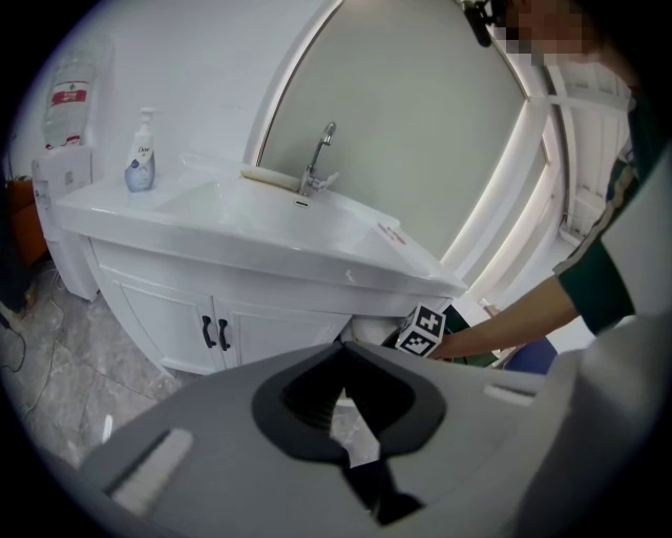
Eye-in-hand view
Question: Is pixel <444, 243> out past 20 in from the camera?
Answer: yes

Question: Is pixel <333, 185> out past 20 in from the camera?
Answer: yes

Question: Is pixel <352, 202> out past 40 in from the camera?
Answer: no

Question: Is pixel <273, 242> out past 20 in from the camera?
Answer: no

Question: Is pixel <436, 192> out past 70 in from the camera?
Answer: no

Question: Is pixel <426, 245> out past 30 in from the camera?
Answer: yes

